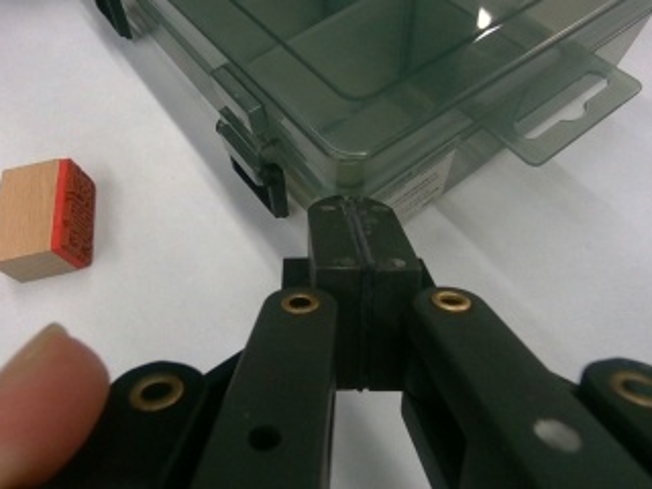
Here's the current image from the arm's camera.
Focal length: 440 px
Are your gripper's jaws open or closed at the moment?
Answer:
The jaws are closed, with their tips pressed together.
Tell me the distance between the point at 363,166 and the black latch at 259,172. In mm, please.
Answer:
Just about 35 millimetres.
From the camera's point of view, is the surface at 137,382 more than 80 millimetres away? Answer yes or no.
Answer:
No.
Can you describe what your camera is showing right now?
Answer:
A dark gripper reaches in from the bottom of the view over a white surface, with a fingertip at the lower left. Ahead of it is a clear, greyish plastic case with dark latches, and to the left lies a small wooden block with a red patterned face.
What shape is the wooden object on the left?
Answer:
It is a rectangular block.
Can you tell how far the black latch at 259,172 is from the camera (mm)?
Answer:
I'd estimate 121 millimetres.
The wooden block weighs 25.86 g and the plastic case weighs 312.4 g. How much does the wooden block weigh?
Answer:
25.86 g
